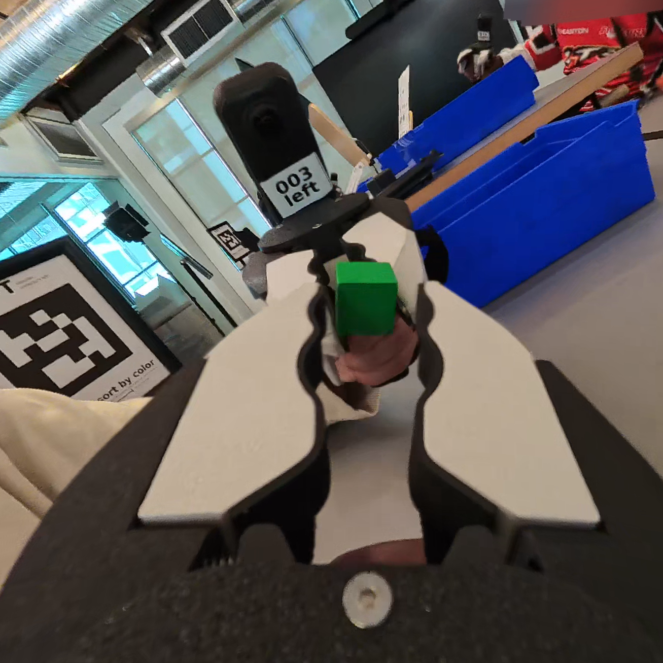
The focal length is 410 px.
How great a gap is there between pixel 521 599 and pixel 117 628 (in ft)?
0.15

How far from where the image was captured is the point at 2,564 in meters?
0.34

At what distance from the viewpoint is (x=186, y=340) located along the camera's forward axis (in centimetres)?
481.0

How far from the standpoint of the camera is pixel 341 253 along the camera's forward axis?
23.6cm

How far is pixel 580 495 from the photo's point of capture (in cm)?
6.2

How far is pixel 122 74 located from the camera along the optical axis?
436.6 cm

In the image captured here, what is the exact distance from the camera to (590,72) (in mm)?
705

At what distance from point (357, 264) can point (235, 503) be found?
0.325ft

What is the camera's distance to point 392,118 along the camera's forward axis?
367.2 centimetres

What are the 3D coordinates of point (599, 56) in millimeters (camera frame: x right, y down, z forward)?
(668, -683, 919)

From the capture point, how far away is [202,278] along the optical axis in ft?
16.64

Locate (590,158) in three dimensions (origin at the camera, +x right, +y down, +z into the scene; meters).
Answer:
(0.256, -0.170, 0.369)

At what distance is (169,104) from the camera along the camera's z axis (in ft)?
15.57

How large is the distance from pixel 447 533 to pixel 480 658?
0.03 m

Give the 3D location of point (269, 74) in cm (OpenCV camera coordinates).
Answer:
(-3.0, -13.4, 21.1)
